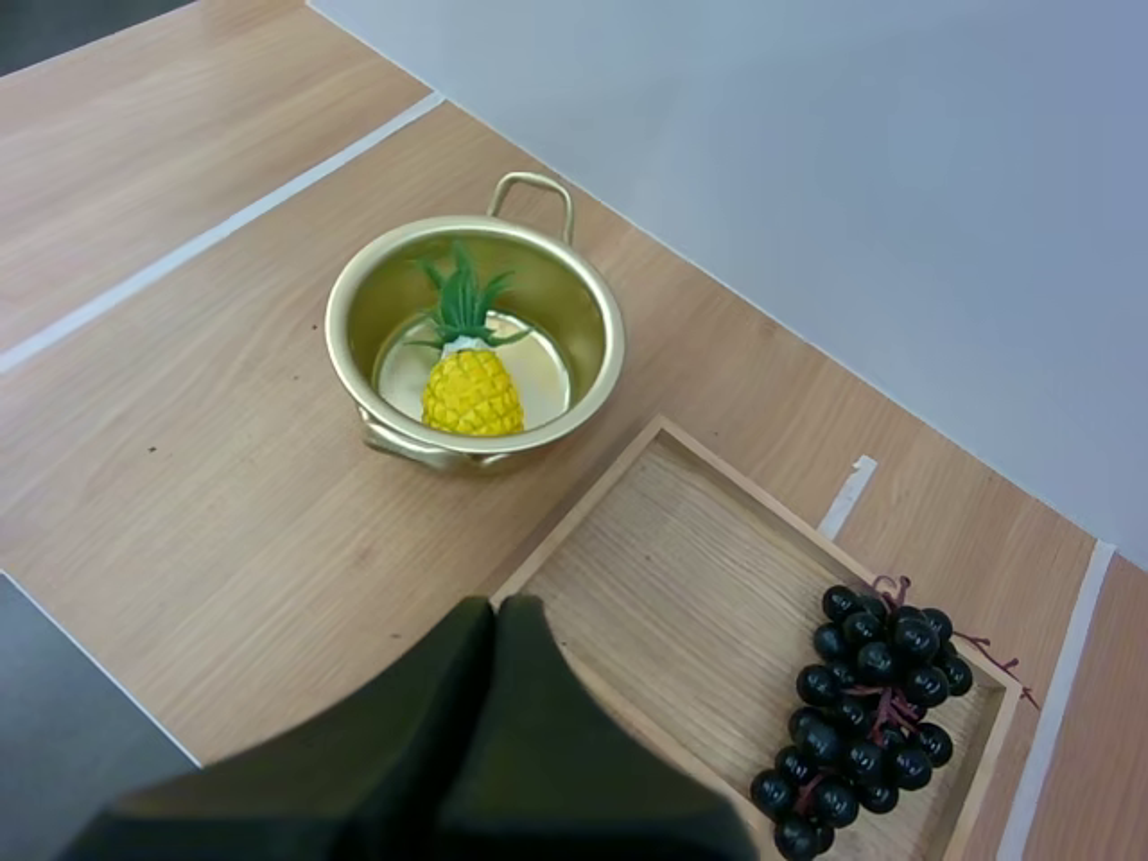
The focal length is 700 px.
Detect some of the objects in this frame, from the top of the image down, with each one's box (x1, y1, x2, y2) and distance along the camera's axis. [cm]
gold metal pot: [325, 172, 624, 472]; 45.5 cm
yellow toy pineapple: [413, 242, 529, 436]; 37.9 cm
wooden tray: [495, 420, 1021, 861]; 39.9 cm
black grape bunch: [750, 579, 974, 861]; 34.0 cm

